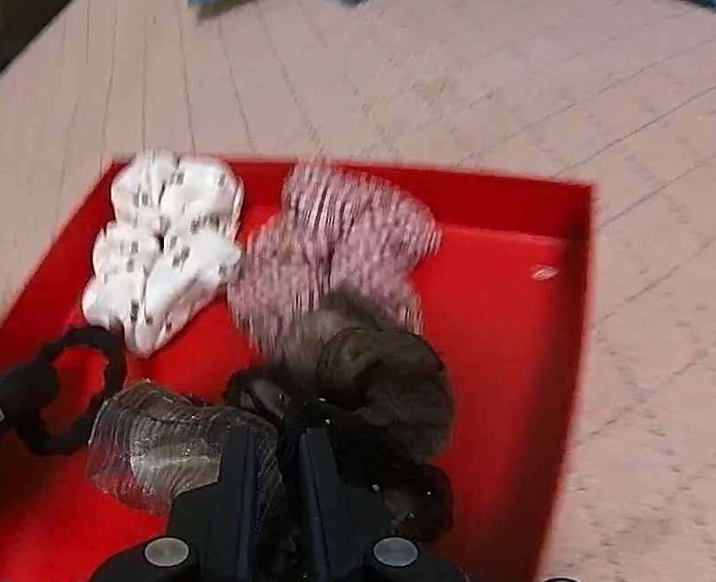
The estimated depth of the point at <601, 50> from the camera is 0.29 m.
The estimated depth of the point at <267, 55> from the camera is 0.36 m.
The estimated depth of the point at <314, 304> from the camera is 0.18 m.
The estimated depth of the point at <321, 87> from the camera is 0.32 m.
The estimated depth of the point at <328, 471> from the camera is 0.10 m.
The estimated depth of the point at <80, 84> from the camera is 0.43 m.
